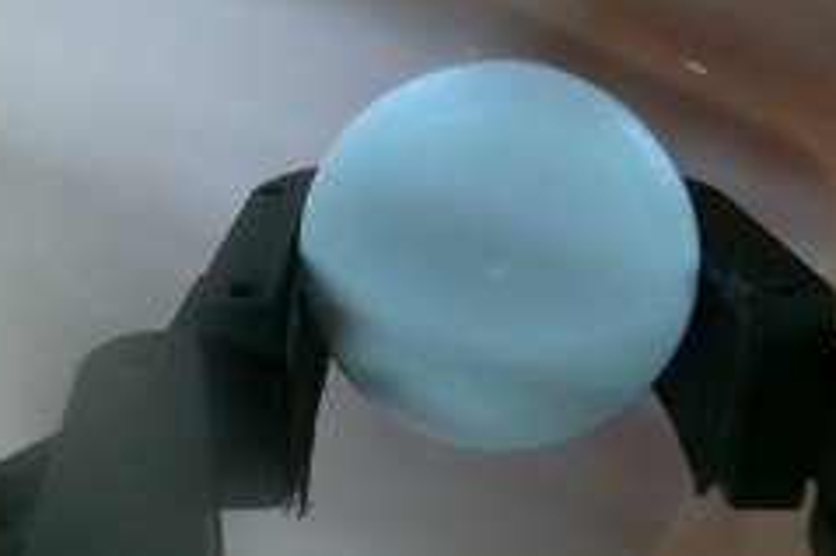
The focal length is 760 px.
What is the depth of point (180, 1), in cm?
14.2
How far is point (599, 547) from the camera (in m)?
0.16
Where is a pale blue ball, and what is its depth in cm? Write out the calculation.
Pixel: (498, 274)
Opposite edges: (313, 309), (689, 201)
Span in pixels = √((689 − 313)² + (309 − 201)²) = 391 px
True span ≈ 4.1 cm
Distance from the camera = focal length × true span ÷ span in pixels = 760 × 4.1 ÷ 391 = 8.0 cm
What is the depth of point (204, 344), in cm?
7.3
